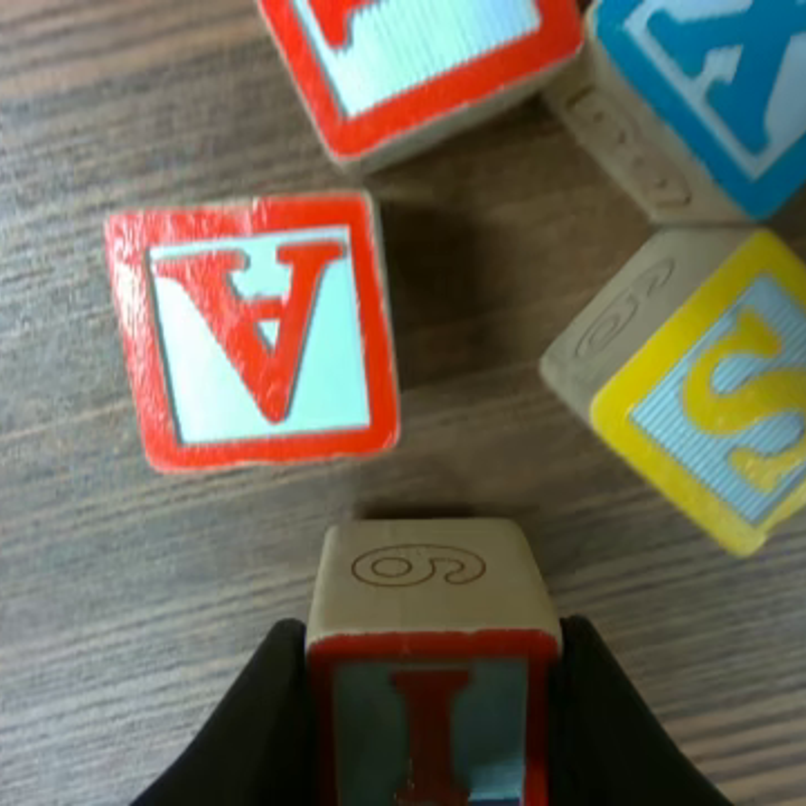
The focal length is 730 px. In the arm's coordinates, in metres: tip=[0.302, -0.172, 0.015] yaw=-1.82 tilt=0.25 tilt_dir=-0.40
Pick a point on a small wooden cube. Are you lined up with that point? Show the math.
Small wooden cube: at (435, 628)
Going straight down, the gripper lands at: (426, 662)
Gap right in the image ≈ 0.000 m
Gap up in the image ≈ 0.010 m
Image right, in the arm's axes = (cos(yaw), sin(yaw)) = (cos(-1.82), sin(-1.82)) = (-0.247, -0.969)
Image up, in the arm's axes = (-sin(yaw), cos(yaw)) = (0.969, -0.247)
Move = gap right * image right + gap up * image up = 0.000 * (-0.247, -0.969) + 0.010 * (0.969, -0.247) = (0.010, -0.002) m
Target = tip + move = (0.302, -0.172) + (0.010, -0.002) = (0.312, -0.174) m
Distance to move = sqrt(0.010^2 + (-0.002)^2) = 0.010 m
Lined up (within 0.02 m)? 0.010 < 0.02, so yes
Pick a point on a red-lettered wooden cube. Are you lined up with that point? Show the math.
Red-lettered wooden cube: at (249, 294)
Going straight down, the gripper lands at: (426, 662)
Gap right in the image ≈ -0.019 m
Gap up in the image ≈ 0.048 m
Image right, in the arm's axes = (cos(yaw), sin(yaw)) = (cos(-1.82), sin(-1.82)) = (-0.247, -0.969)
Image up, in the arm's axes = (-sin(yaw), cos(yaw)) = (0.969, -0.247)
Move = gap right * image right + gap up * image up = -0.019 * (-0.247, -0.969) + 0.048 * (0.969, -0.247) = (0.051, 0.007) m
Target = tip + move = (0.302, -0.172) + (0.051, 0.007) = (0.353, -0.165) m
Distance to move = sqrt(0.051^2 + 0.007^2) = 0.051 m
Lined up (within 0.02 m)? 0.051 >= 0.02, so no
